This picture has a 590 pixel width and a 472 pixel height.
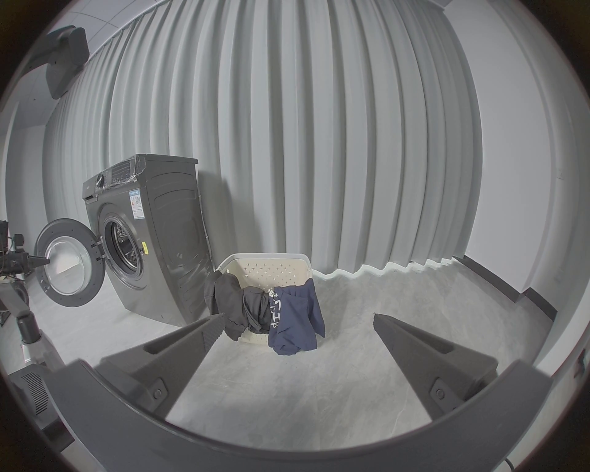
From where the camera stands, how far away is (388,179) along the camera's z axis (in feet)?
3.069

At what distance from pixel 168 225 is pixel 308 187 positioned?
0.774m

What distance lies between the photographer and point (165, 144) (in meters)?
0.851

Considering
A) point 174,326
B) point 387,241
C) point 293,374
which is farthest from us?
point 387,241

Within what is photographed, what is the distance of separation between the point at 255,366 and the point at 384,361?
53.9cm

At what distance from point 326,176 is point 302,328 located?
81.7 centimetres

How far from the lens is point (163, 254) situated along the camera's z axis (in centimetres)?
54.4

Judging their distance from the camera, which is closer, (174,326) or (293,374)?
(293,374)

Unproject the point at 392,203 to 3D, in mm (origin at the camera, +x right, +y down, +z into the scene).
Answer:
(654, -217, 965)

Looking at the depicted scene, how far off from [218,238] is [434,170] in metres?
1.642

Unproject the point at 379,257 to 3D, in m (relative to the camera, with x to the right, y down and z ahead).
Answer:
(0.635, 0.162, 1.119)

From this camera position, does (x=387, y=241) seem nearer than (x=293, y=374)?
No

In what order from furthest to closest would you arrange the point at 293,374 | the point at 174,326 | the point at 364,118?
the point at 364,118
the point at 174,326
the point at 293,374

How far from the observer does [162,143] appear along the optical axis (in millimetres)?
825

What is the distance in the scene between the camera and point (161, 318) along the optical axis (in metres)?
0.644

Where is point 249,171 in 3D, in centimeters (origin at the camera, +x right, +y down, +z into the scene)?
(-29.1, -41.4, 96.0)

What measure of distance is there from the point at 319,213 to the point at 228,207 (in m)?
0.597

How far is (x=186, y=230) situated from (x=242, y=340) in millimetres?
595

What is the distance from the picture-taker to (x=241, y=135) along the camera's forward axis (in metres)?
0.850

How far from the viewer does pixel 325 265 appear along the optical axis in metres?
1.116

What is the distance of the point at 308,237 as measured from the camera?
3.564 feet

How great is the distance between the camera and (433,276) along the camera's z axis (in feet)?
3.328

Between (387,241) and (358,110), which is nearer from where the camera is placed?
(358,110)
